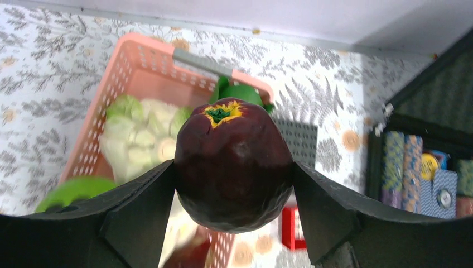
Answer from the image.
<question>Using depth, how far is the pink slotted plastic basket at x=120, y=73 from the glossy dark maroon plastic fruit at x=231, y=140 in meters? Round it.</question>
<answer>0.26 meters.</answer>
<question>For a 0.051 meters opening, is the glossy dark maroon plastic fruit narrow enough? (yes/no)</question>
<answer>No.</answer>
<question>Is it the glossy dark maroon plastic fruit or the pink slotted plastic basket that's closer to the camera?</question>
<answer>The glossy dark maroon plastic fruit.</answer>
